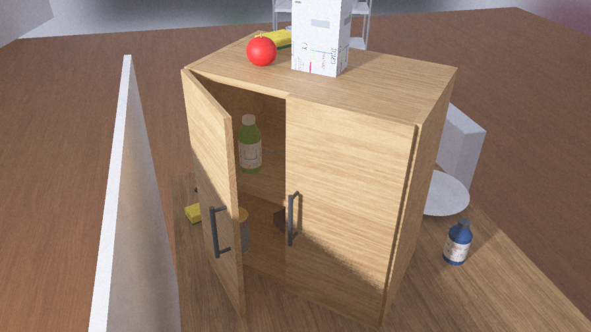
### The point at (324, 12) closer than the bottle at (458, 242)?
Yes.

### The point at (148, 314) closer than the point at (314, 288)?
Yes.

### The point at (62, 205) closer than the point at (374, 160)?
No.

